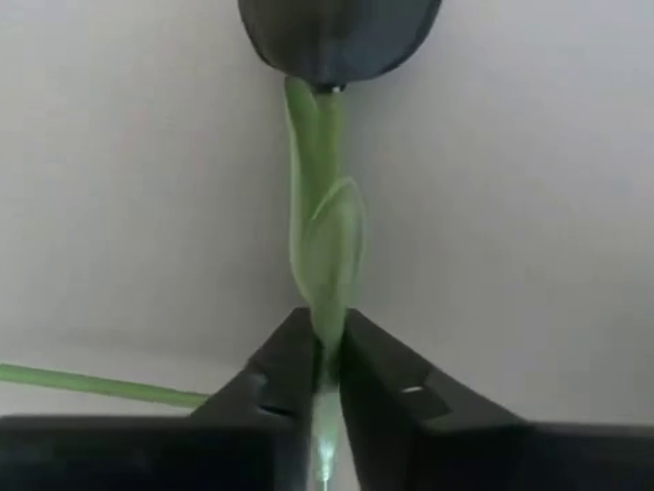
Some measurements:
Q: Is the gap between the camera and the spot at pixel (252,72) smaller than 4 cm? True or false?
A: False
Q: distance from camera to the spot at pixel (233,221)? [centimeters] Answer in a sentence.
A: The spot at pixel (233,221) has a depth from the camera of 10.5 cm.
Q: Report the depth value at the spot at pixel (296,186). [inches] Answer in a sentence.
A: From the lens, the spot at pixel (296,186) is about 3.8 in away.
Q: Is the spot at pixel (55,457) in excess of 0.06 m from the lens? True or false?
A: False
